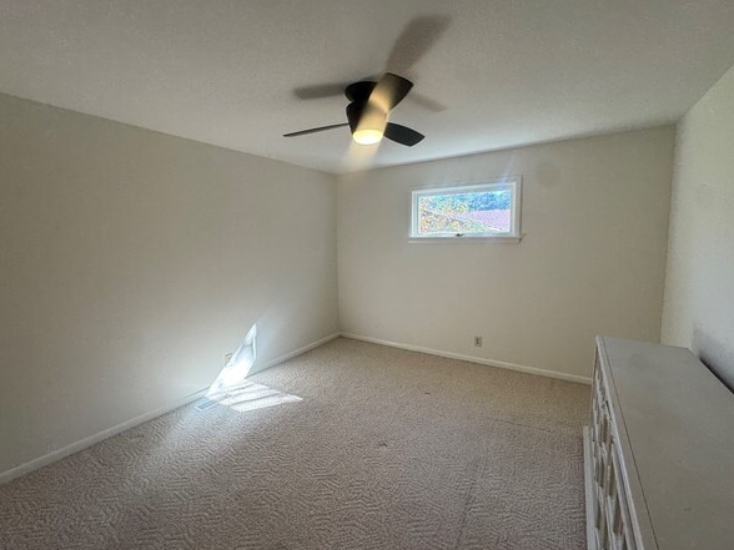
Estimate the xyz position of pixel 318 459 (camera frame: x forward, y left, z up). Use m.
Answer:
(2.06, 0.30, -1.14)

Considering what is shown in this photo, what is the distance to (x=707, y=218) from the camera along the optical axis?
71.5 inches

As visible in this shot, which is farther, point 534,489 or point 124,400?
point 124,400

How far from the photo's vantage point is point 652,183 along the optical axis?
2.59 m

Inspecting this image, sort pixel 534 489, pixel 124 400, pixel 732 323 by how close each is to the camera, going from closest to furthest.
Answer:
pixel 732 323
pixel 534 489
pixel 124 400

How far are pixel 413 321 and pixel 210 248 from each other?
2.30 meters

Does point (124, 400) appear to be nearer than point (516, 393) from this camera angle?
Yes

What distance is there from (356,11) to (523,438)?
256cm

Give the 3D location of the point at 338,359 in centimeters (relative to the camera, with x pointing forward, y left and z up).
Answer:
(369, 31, -94)

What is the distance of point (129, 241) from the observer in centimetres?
234

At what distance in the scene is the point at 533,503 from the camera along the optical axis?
172 cm

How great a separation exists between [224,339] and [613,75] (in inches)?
131

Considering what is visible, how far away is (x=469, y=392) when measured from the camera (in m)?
2.90

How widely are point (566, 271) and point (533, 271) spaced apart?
0.26 metres

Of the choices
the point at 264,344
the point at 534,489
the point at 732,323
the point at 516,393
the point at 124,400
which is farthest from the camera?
the point at 264,344

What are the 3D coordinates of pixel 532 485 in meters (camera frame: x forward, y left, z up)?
(1.84, -0.91, -1.15)

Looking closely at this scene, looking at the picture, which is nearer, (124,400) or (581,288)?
(124,400)

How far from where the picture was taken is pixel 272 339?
11.6ft

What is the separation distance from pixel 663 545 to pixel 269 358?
3285mm

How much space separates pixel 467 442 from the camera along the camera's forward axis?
2.22 meters

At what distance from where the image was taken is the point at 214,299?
9.64ft

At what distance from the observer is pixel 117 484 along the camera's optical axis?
1868 millimetres

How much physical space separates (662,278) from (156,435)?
398cm
